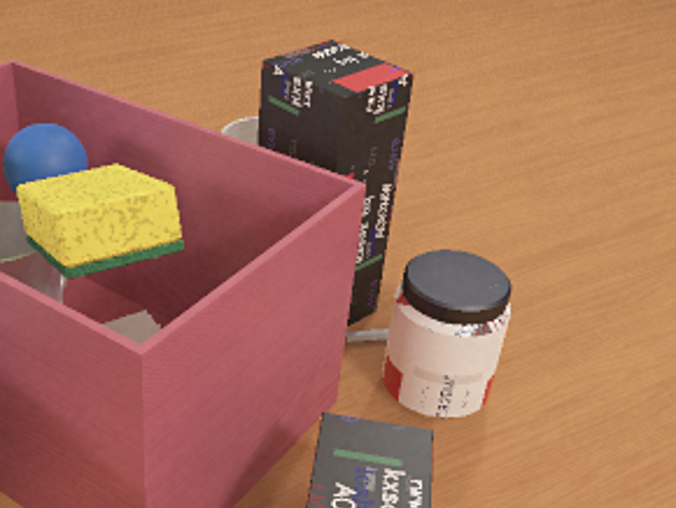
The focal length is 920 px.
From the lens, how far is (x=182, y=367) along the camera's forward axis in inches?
17.02

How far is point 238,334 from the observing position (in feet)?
1.547

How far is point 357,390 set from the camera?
65.0cm

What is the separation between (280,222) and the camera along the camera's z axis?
586 mm

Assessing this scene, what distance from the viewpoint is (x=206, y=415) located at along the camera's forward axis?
472 mm

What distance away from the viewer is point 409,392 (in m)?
0.625

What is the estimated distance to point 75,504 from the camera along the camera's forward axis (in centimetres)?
48.8

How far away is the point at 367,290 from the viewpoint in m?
0.704
